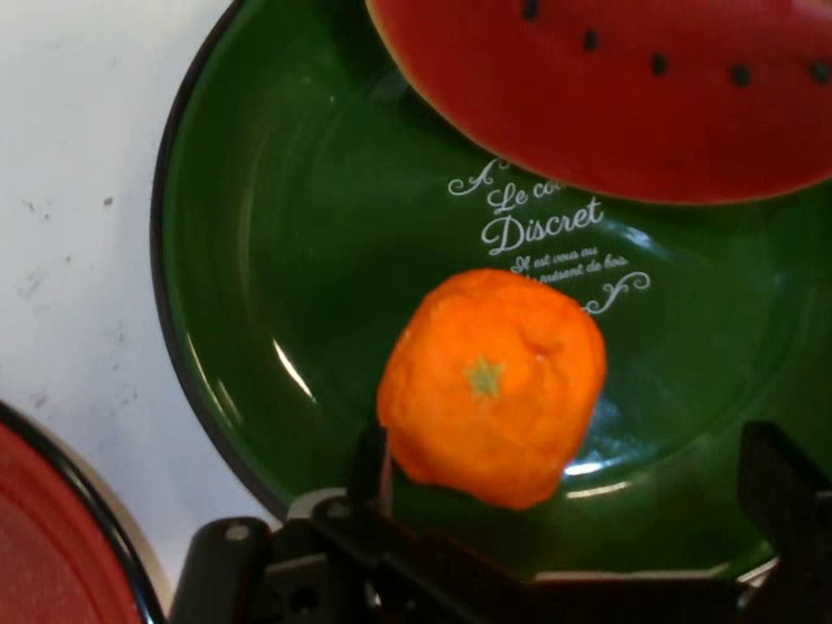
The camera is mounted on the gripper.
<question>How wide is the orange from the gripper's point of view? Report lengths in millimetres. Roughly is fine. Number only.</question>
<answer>52</answer>
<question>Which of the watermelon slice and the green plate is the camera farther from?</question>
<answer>green plate</answer>
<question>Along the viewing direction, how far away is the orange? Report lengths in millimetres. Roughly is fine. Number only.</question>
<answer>191</answer>
